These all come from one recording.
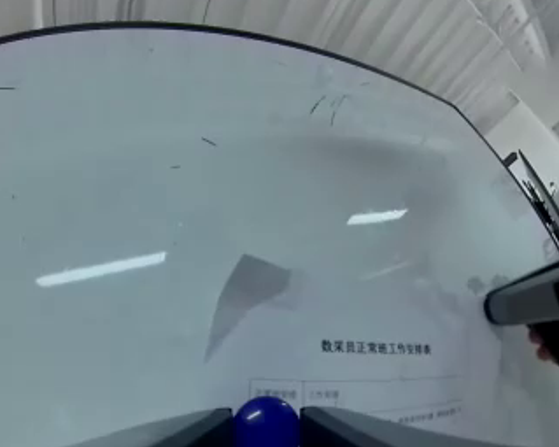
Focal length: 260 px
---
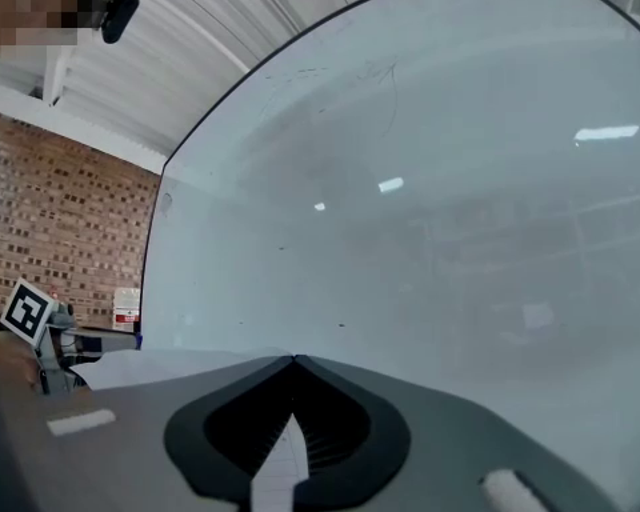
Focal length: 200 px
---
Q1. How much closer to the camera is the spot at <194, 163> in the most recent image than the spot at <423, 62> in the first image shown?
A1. 1332 millimeters

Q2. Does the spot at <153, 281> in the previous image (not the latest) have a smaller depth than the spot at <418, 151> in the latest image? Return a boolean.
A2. true

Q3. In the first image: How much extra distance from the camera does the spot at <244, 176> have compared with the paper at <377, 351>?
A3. ~38 millimeters

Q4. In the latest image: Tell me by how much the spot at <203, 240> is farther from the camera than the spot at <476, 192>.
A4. ~170 millimeters

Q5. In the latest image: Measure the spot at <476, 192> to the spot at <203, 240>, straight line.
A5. ~344 millimeters

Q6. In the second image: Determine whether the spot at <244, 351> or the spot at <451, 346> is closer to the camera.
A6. the spot at <451, 346>

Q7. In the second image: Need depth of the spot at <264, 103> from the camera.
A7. ~281 millimeters

